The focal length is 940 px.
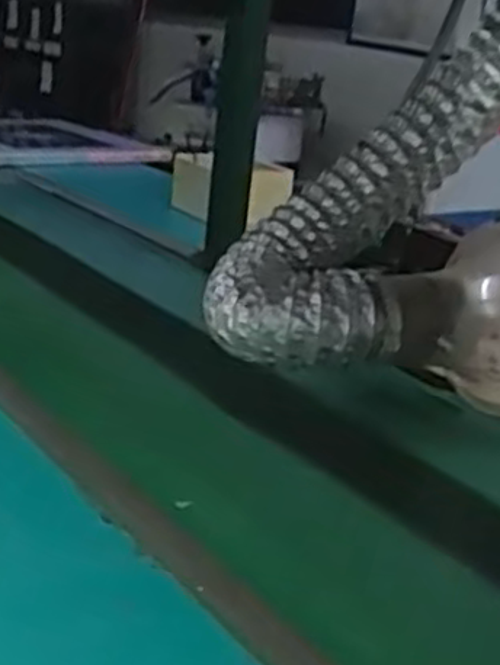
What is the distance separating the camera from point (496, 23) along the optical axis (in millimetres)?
851

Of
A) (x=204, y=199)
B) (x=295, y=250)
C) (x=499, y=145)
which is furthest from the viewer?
(x=499, y=145)

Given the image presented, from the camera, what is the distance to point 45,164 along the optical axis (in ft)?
6.564

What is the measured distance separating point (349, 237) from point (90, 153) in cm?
129.1

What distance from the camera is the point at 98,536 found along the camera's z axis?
610 millimetres

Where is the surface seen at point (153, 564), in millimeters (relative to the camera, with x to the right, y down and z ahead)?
(-61, 146, 583)

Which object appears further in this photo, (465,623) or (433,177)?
(433,177)

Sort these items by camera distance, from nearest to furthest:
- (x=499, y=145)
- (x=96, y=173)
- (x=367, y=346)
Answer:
(x=367, y=346) < (x=96, y=173) < (x=499, y=145)

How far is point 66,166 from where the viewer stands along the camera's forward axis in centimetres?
199.1

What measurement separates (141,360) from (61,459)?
0.252 m

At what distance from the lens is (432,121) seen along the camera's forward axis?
0.849m

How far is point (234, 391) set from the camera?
35.89 inches

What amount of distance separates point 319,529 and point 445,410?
0.280m

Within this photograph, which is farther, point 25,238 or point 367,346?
point 25,238

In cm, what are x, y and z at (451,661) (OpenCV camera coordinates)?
(11.8, 19.3, 54.0)

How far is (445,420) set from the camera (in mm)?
874

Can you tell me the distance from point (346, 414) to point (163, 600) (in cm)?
35.6

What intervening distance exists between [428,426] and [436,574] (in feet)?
0.874

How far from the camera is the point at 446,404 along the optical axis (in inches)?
35.44

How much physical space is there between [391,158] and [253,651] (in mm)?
483

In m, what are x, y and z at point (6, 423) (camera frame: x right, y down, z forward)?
(-0.194, 0.072, 0.740)

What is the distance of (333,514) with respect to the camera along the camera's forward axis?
2.183ft

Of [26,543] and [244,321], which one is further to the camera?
[244,321]
